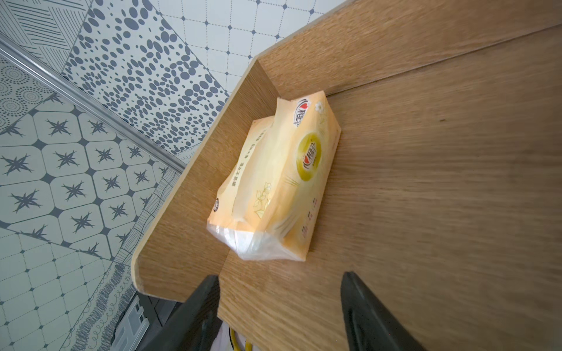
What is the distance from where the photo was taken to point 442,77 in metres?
0.17

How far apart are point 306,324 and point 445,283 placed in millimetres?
83

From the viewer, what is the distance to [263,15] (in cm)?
33.3

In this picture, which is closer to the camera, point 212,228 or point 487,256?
point 487,256

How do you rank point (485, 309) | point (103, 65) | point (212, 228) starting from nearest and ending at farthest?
point (485, 309), point (212, 228), point (103, 65)

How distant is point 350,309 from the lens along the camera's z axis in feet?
0.26

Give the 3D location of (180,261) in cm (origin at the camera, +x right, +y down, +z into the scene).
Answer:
(-8.4, 7.2, 16.9)

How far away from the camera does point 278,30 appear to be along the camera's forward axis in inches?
13.64

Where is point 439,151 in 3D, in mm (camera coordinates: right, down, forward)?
(114, -13, 138)

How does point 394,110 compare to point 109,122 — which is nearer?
point 394,110

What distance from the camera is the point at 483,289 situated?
9.3 centimetres

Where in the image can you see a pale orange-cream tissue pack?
[273, 182]

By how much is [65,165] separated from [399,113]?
752 mm

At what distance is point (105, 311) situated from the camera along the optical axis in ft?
1.73

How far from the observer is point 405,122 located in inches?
6.55

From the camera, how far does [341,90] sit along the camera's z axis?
9.38 inches

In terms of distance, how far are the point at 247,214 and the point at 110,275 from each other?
0.64 m

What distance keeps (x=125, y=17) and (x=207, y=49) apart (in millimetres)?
160
